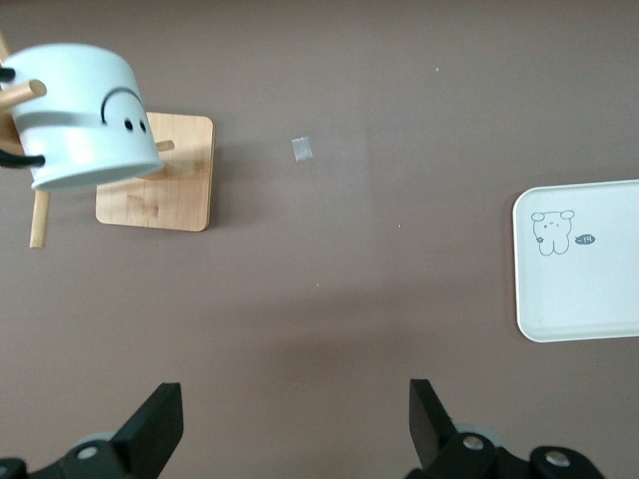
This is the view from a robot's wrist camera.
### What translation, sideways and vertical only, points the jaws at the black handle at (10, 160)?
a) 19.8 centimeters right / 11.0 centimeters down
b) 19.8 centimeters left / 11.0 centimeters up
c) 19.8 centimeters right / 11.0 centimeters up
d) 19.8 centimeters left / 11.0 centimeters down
b) 19.8 centimeters left / 11.0 centimeters up

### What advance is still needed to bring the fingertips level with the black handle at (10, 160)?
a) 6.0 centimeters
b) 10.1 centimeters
b) 10.1 centimeters

